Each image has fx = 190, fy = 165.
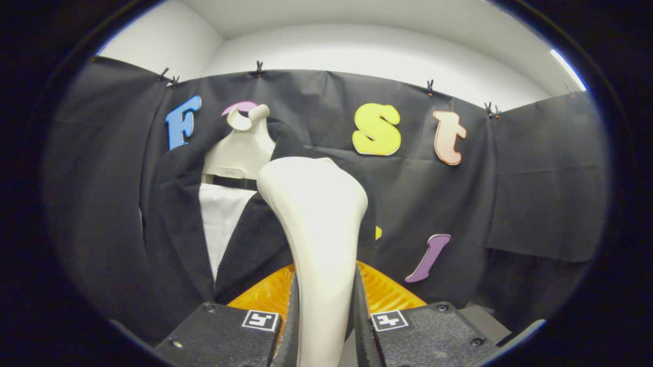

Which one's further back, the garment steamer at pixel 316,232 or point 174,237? The farther one is point 174,237.
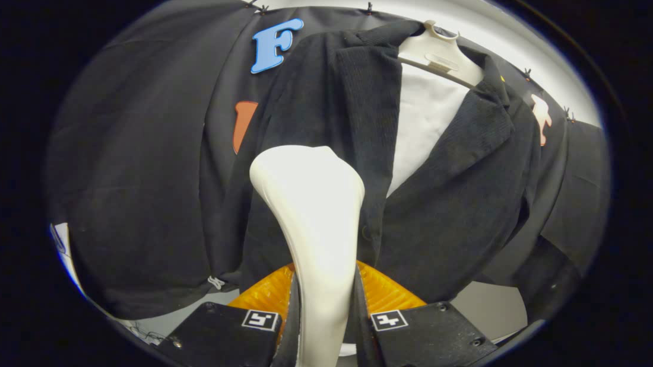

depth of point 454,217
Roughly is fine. Depth: 163 millimeters.
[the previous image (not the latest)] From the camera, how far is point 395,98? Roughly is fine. Approximately 695 millimeters.
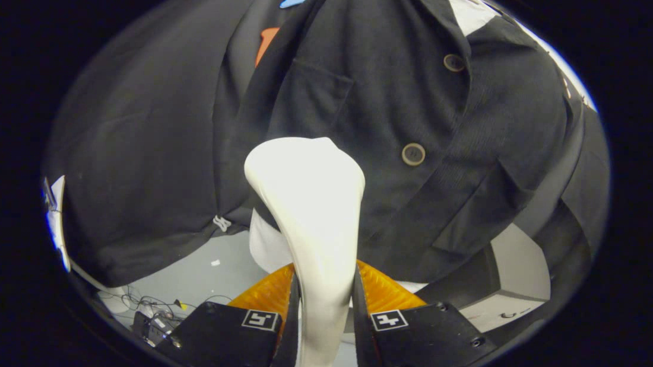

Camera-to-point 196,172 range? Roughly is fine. That's 712 millimeters.
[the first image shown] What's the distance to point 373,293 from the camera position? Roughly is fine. Approximately 90 millimeters.
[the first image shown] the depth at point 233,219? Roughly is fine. 227 millimeters, roughly.
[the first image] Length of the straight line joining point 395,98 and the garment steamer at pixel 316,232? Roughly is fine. ~786 millimeters
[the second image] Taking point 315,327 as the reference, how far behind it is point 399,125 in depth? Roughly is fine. Looks like 88 millimeters.
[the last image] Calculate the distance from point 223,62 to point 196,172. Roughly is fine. Approximately 550 millimeters.
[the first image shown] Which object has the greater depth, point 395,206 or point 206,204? It's point 395,206.
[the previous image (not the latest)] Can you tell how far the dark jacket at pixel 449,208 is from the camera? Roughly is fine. Roughly 165 millimeters from the viewpoint.
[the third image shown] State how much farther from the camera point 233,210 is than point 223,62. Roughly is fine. Around 579 millimeters, I think.
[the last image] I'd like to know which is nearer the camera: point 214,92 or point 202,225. Point 214,92 is the nearer one.
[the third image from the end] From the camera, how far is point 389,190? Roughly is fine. Depth: 669 millimeters.
